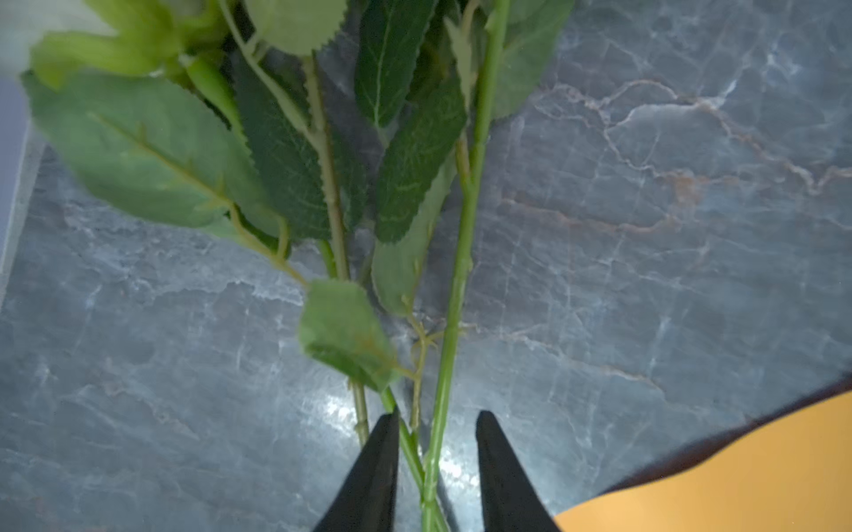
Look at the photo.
Q: How far forward, along the gripper's axis, is the orange wrapping sheet at 776,483 from the tips of the jaws?
A: about 1.1 cm
Q: My camera shows the orange wrapping sheet at 776,483; should I move up or down in this frame to point straight at it?
A: down
Q: Sideways, where's the orange wrapping sheet at 776,483 compared to the fingertips?
A: right: 14.8 cm
